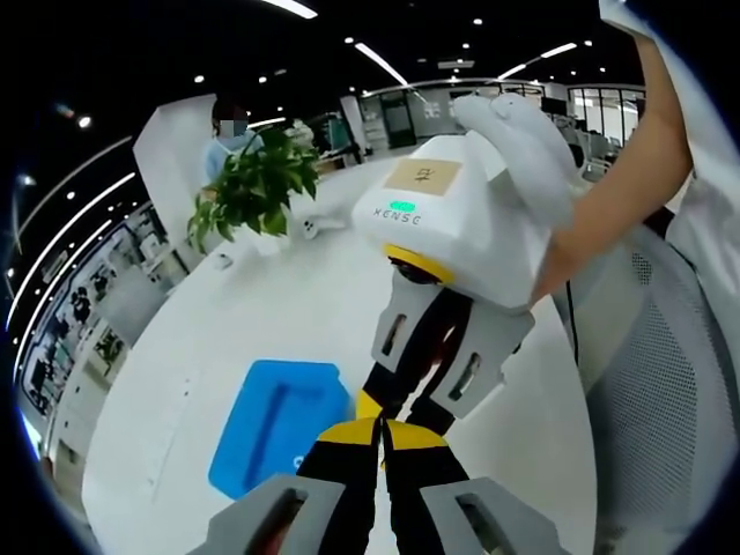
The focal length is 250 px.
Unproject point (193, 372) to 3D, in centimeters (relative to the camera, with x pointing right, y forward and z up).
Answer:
(-36.6, 35.1, -14.2)

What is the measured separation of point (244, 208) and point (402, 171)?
1.797 feet

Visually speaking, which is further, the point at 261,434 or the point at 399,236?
the point at 261,434

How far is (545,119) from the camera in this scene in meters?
0.045

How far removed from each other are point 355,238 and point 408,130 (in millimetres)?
5045

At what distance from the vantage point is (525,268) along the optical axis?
0.238 ft

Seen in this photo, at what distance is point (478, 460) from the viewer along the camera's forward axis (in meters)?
0.177

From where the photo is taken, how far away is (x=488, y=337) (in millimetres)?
110

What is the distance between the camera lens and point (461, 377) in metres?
0.117

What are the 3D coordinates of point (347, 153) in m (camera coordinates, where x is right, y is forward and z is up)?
(-0.263, 1.533, 1.055)

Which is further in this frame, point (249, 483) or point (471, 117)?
point (249, 483)

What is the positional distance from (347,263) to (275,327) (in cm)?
19.2

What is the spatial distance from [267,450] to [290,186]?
21.87 inches

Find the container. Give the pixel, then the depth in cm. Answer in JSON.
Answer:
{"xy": [241, 454], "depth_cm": 20.0}

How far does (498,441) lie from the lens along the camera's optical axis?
0.185 meters

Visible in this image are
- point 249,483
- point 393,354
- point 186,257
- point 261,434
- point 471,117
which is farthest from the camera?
point 186,257

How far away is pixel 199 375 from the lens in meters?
0.344

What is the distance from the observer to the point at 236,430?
209mm
